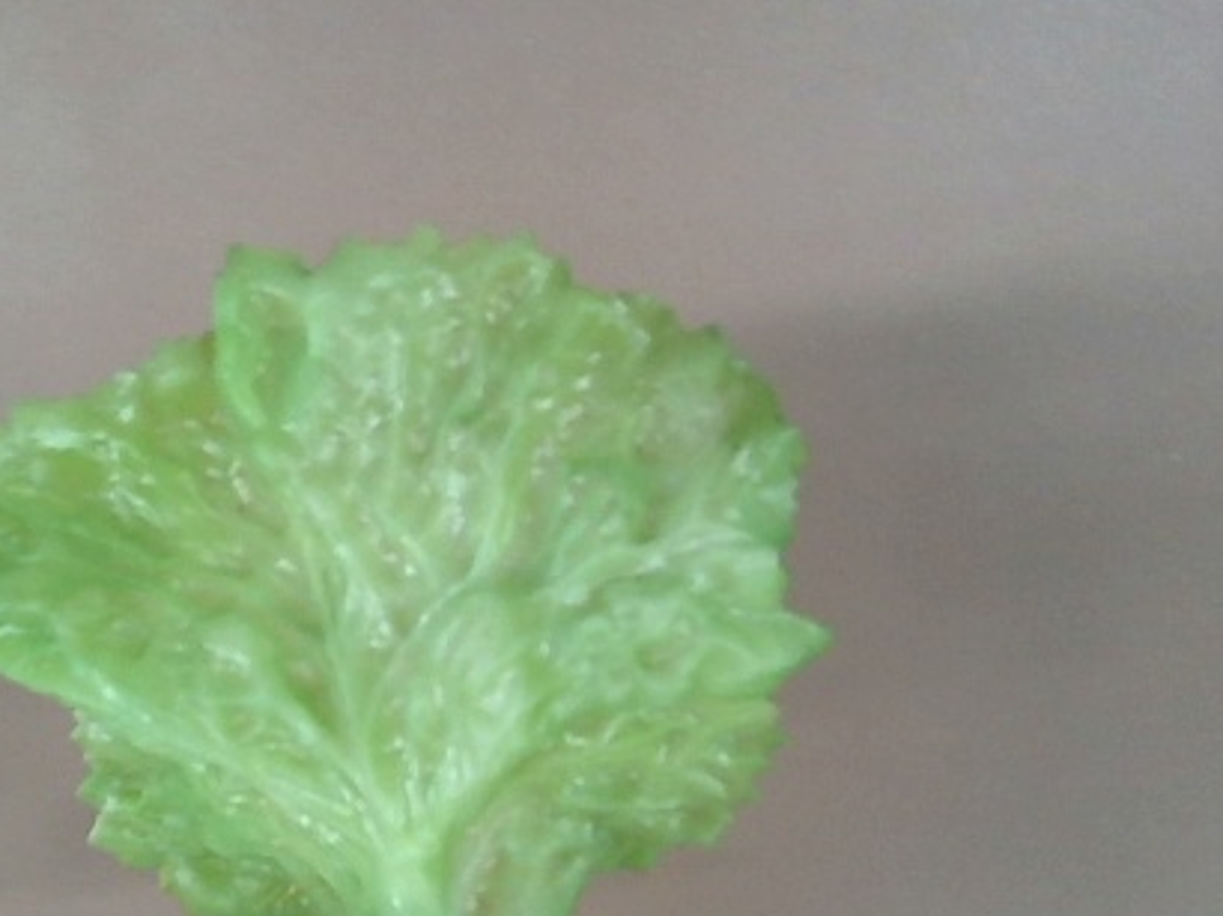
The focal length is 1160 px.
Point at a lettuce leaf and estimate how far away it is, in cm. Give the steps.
Location: (392, 628)
Edge pixels: (202, 914), (533, 246)
Size in pixels = sqrt((533 - 202)**2 + (914 - 246)**2) = 746 px
True size ~ 10.3 cm
Distance from the camera = focal length * true size / size in pixels = 1160 * 10.3 / 746 = 16.0 cm
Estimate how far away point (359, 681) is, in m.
0.15
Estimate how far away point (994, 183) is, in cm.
42.4
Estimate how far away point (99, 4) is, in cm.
39.3
